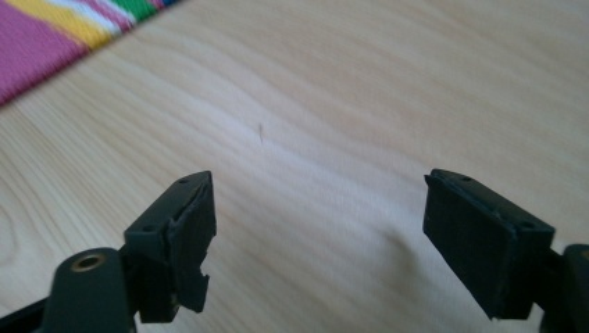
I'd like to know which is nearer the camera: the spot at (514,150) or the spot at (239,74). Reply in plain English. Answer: Looks like the spot at (514,150).
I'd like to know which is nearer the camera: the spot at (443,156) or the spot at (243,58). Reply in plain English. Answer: Looks like the spot at (443,156).
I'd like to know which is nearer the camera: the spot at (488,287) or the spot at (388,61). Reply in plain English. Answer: Looks like the spot at (488,287).
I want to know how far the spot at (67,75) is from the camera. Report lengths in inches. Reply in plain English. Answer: The spot at (67,75) sits about 6.3in away.
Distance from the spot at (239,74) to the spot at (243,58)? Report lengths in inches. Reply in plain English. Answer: It comes to 0.4in.
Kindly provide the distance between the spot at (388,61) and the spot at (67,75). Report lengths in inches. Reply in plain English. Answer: Around 6.8in.
